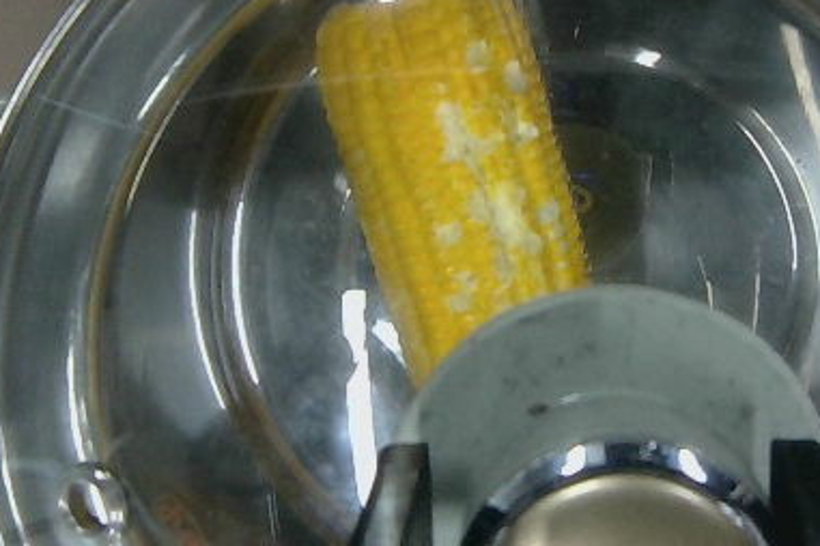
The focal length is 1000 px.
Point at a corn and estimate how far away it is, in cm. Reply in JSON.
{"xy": [455, 153], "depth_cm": 22.3}
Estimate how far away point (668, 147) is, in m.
0.284
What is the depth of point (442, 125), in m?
0.222
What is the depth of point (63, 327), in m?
0.201
